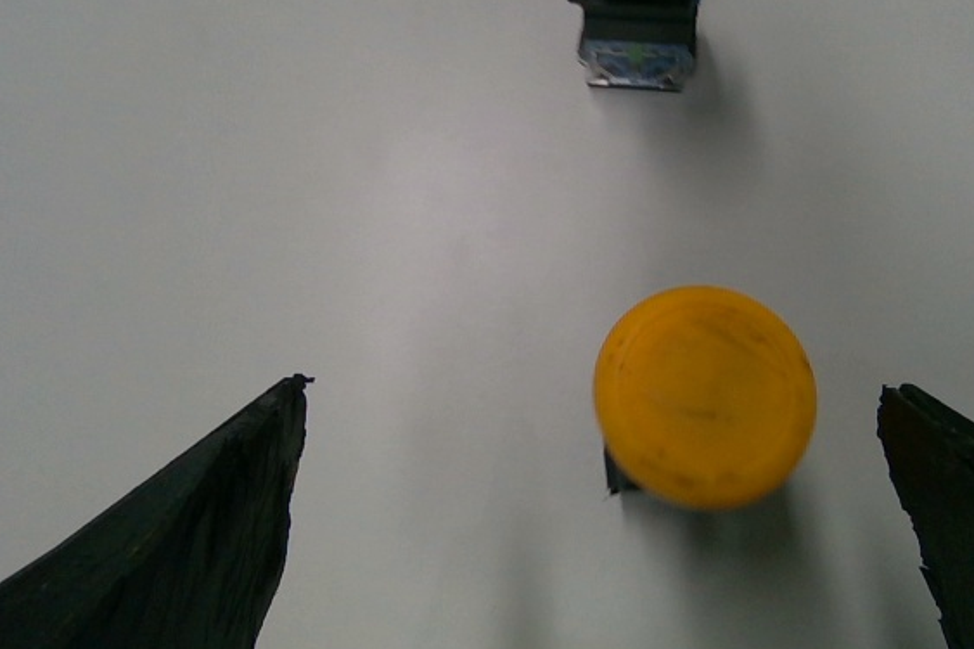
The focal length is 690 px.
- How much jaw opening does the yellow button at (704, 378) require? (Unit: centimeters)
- 3.8 cm
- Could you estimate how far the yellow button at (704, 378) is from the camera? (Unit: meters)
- 0.119 m
